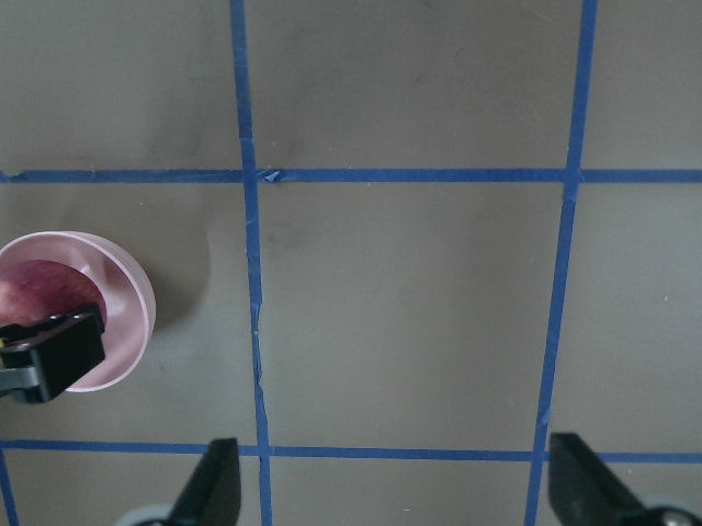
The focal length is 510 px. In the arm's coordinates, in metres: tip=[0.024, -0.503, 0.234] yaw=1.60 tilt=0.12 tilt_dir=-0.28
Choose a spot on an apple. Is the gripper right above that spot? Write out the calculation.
Apple: at (40, 289)
Where the gripper would land: (382, 272)
Error right in the picture ≈ -0.222 m
Error up in the picture ≈ 0.008 m (as if seen from straight overhead; perspective puts the point's pixel below the landing spot)
Picture right, in the arm's axes = (cos(yaw), sin(yaw)) = (cos(1.60), sin(1.60)) = (-0.029, 1.000)
Picture up, in the arm's axes = (-sin(yaw), cos(yaw)) = (-1.000, -0.029)
Move = error right * picture right + error up * picture up = -0.222 * (-0.029, 1.000) + 0.008 * (-1.000, -0.029) = (-0.002, -0.222) m
Goal = tip + move = (0.024, -0.503) + (-0.002, -0.222) = (0.022, -0.725) m
Length of the move = sqrt((-0.002)^2 + (-0.222)^2) = 0.222 m
Lined up (within 0.02 m)? 0.222 >= 0.02, so no
